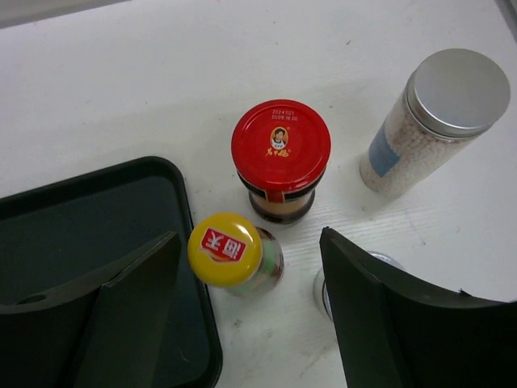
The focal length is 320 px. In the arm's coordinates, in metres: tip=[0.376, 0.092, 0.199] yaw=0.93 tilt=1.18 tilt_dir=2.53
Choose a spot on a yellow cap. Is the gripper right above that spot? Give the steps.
Yellow cap: pixel (224, 246)
Going straight down, the gripper lands at: (249, 238)
Offset right in the picture ≈ -0.009 m
Offset up in the picture ≈ -0.006 m
Picture right, in the arm's axes = (cos(yaw), sin(yaw)) = (cos(0.93), sin(0.93)) = (0.598, 0.802)
Picture up, in the arm's axes = (-sin(yaw), cos(yaw)) = (-0.802, 0.598)
Move = offset right × picture right + offset up × picture up = -0.009 × (0.598, 0.802) + (-0.006) × (-0.802, 0.598) = (-0.001, -0.011) m
Target = tip + move = (0.376, 0.092) + (-0.001, -0.011) = (0.375, 0.081) m
Length of the move = √((-0.001)² + (-0.011)²) = 0.011 m
Lined up (within 0.02 m)? 0.011 < 0.02, so yes
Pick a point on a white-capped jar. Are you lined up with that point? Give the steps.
White-capped jar: pixel (455, 96)
Going straight down, the gripper lands at: (249, 238)
Offset right in the picture ≈ 0.124 m
Offset up in the picture ≈ 0.088 m
Picture right, in the arm's axes = (cos(yaw), sin(yaw)) = (cos(0.93), sin(0.93)) = (0.598, 0.802)
Picture up, in the arm's axes = (-sin(yaw), cos(yaw)) = (-0.802, 0.598)
Move = offset right × picture right + offset up × picture up = 0.124 × (0.598, 0.802) + 0.088 × (-0.802, 0.598) = (0.004, 0.152) m
Target = tip + move = (0.376, 0.092) + (0.004, 0.152) = (0.380, 0.244) m
Length of the move = √(0.004² + 0.152²) = 0.152 m
Lined up (within 0.02 m)? 0.152 ≥ 0.02, so no
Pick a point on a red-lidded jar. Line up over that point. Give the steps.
Red-lidded jar: pixel (280, 139)
Going straight down, the gripper lands at: (249, 238)
Offset right in the picture ≈ 0.016 m
Offset up in the picture ≈ 0.073 m
Picture right, in the arm's axes = (cos(yaw), sin(yaw)) = (cos(0.93), sin(0.93)) = (0.598, 0.802)
Picture up, in the arm's axes = (-sin(yaw), cos(yaw)) = (-0.802, 0.598)
Move = offset right × picture right + offset up × picture up = 0.016 × (0.598, 0.802) + 0.073 × (-0.802, 0.598) = (-0.049, 0.056) m
Target = tip + move = (0.376, 0.092) + (-0.049, 0.056) = (0.327, 0.148) m
Length of the move = √((-0.049)² + 0.056²) = 0.074 m
Already lined up (within 0.02 m)? 0.074 ≥ 0.02, so no
